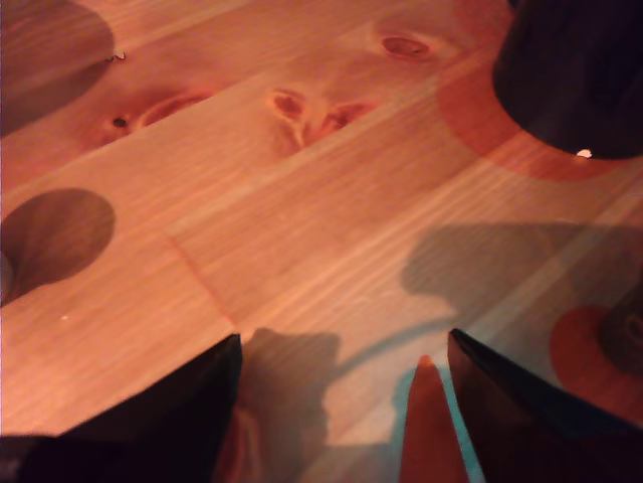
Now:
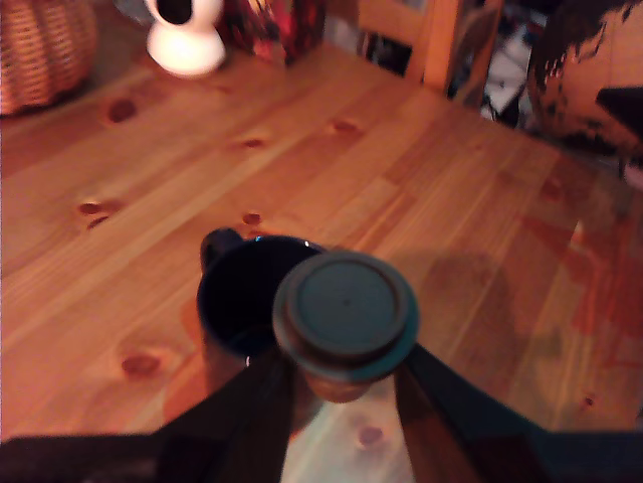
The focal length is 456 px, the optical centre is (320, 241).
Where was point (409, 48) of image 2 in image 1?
out of view
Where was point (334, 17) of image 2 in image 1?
out of view
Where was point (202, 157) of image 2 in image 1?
out of view
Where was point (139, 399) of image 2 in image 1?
[405, 79]
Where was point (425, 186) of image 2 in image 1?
out of view
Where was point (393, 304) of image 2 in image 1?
moved
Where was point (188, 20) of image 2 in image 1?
out of view
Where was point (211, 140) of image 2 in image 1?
out of view
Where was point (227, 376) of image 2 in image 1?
on the gripper
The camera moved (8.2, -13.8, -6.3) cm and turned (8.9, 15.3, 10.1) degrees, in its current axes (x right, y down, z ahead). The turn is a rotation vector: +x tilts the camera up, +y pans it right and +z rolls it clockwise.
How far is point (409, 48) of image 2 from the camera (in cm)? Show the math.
Same point in image 1: out of view, so can't triangulate
Depth by eye ≈ 63.2 cm
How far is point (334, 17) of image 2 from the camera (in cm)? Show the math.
Same point in image 1: out of view, so can't triangulate
Depth by eye ≈ 64.9 cm
